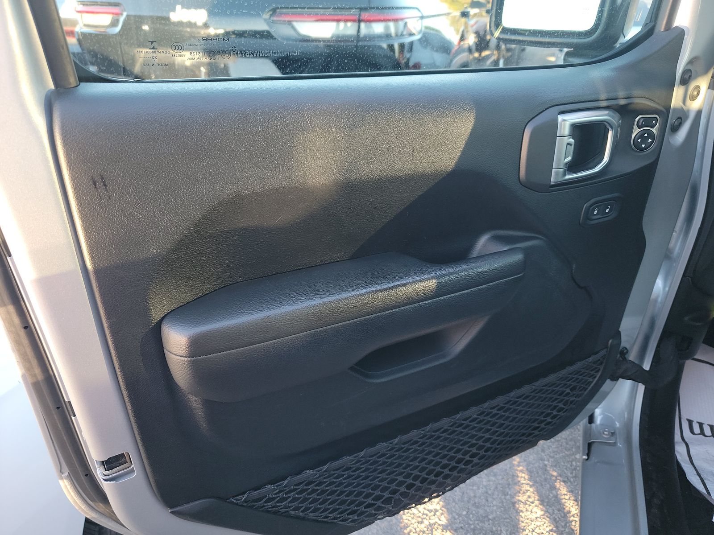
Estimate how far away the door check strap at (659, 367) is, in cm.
101.0
